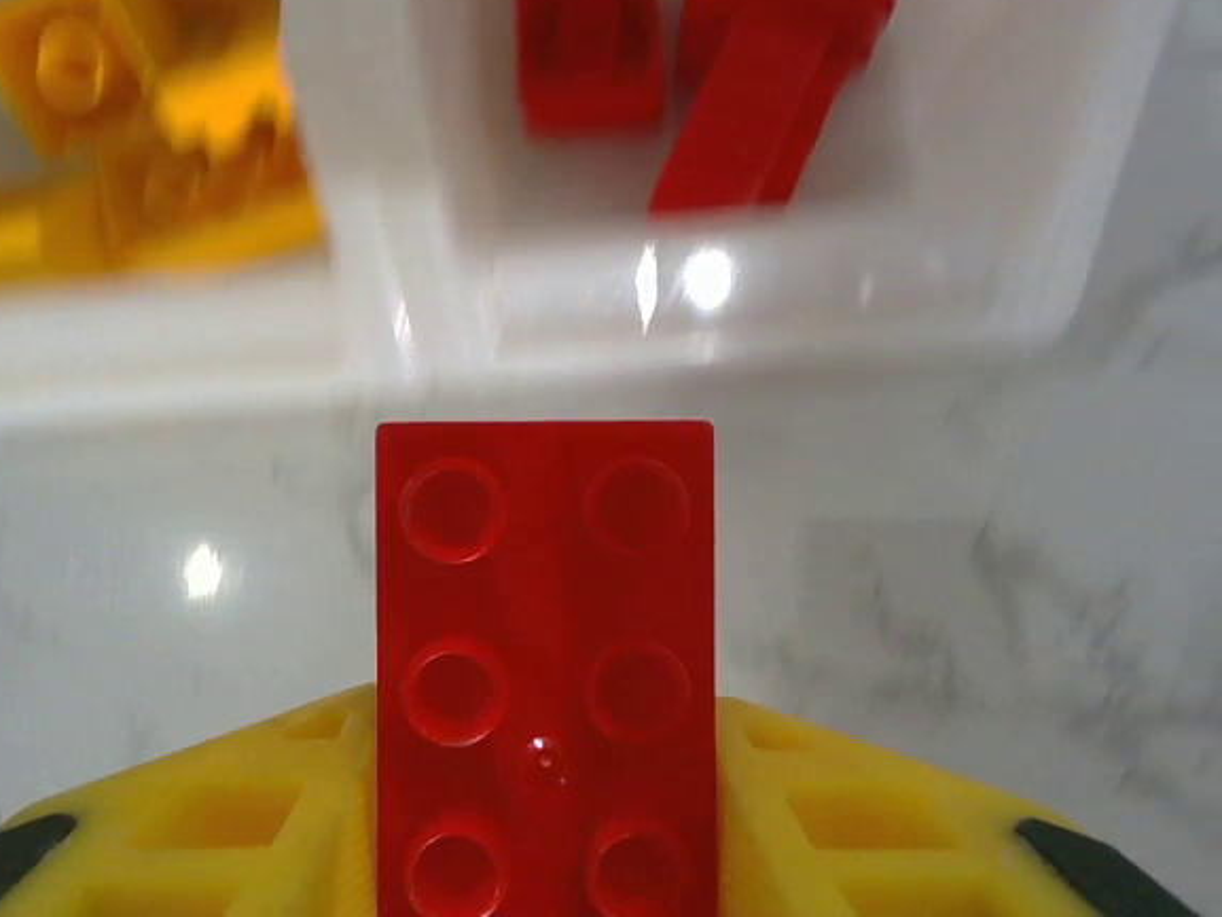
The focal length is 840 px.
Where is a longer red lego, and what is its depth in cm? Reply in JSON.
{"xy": [551, 780], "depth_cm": 7.5}
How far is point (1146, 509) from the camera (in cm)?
17.0
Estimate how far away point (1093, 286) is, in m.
0.181
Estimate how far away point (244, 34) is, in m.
0.204
